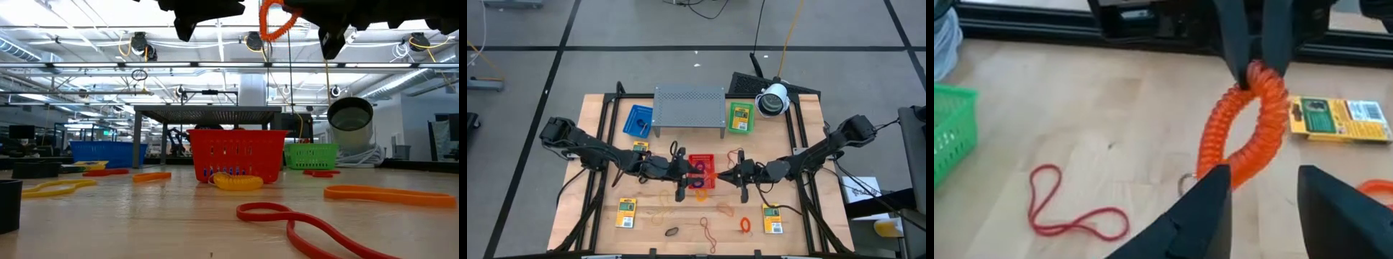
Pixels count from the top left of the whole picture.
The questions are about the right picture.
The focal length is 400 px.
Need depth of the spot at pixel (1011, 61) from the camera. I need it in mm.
Roughly 546 millimetres.
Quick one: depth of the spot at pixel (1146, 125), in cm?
Somewhere near 44.5 centimetres.
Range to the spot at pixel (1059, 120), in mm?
Its depth is about 457 millimetres.
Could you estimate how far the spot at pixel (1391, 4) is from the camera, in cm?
Depth: 18.5 centimetres.
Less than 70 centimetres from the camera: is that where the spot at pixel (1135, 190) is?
yes
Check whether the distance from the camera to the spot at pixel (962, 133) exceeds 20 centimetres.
yes
